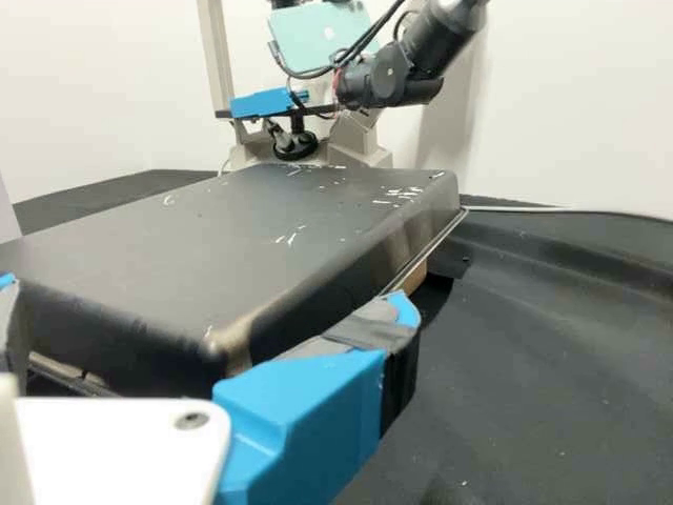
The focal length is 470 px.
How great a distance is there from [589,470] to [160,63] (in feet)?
3.52

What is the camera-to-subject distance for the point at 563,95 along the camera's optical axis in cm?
64.5

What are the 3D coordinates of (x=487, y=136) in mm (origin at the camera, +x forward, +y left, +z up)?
(719, -233, 179)

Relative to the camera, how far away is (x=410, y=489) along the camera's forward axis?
0.26m

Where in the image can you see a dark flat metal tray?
(263, 243)

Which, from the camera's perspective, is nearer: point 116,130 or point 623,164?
point 623,164

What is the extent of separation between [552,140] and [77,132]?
97.6 cm

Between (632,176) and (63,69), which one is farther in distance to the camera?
(63,69)

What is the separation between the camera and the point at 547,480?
0.26m

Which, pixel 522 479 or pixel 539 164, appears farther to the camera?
pixel 539 164

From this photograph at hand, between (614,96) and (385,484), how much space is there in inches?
22.98

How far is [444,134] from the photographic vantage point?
2.482 ft

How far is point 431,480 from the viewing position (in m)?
0.27

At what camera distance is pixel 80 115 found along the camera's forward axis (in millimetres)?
1063

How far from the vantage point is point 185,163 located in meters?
1.12

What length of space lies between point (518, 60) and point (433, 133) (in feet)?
0.52

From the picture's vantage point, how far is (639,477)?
0.26 metres

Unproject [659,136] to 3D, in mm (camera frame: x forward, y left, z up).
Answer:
(601, -410, 148)
